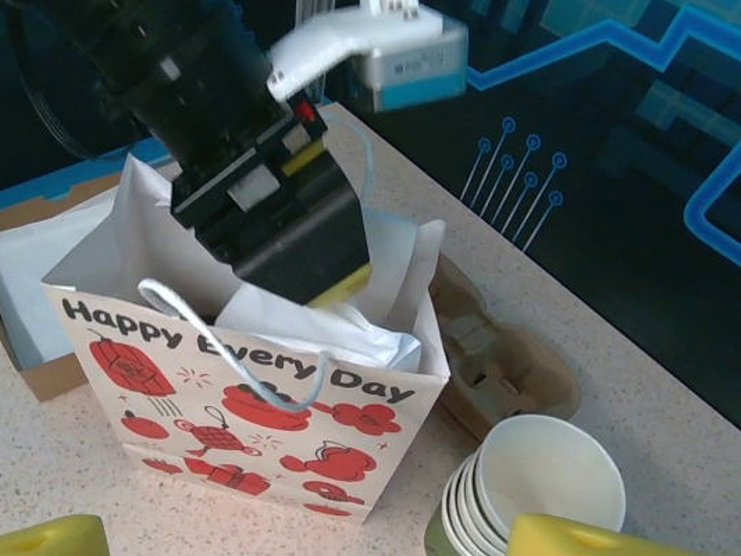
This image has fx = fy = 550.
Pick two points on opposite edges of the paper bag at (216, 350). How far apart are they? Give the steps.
Physical span ≈ 21.7 cm
Endpoints: (50, 273), (411, 440)
Span in the image = √((411 − 50)² + (440 − 273)²) = 398 px
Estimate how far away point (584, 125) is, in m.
0.550
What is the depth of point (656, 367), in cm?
59.5
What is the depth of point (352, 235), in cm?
22.4
